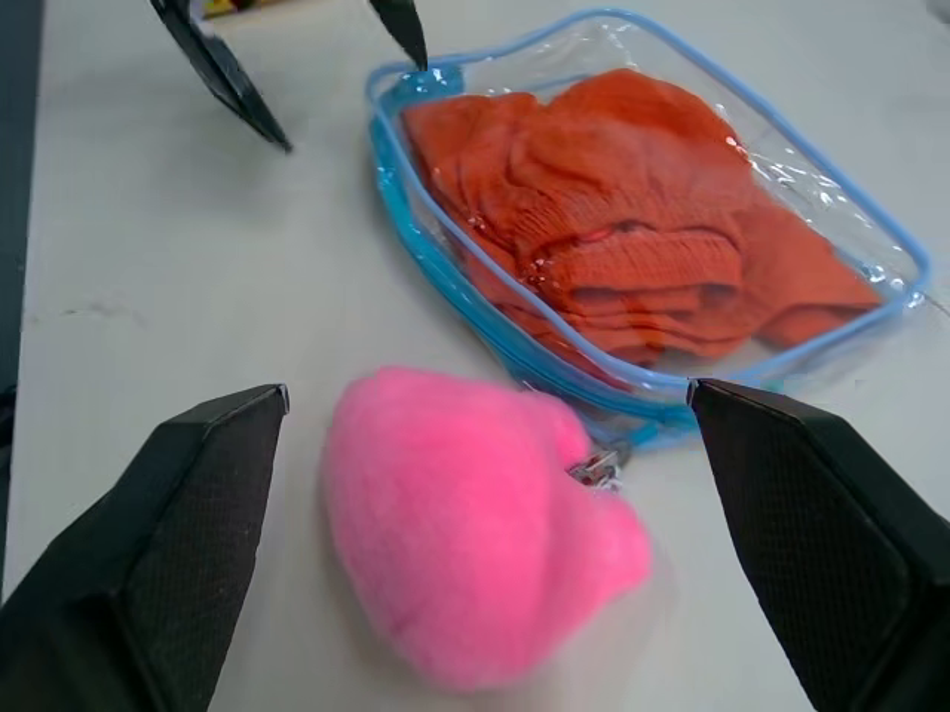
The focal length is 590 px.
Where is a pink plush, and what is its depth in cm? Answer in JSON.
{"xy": [480, 555], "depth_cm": 13.3}
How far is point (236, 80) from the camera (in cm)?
24.4
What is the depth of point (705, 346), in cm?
24.0
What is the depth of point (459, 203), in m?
0.254
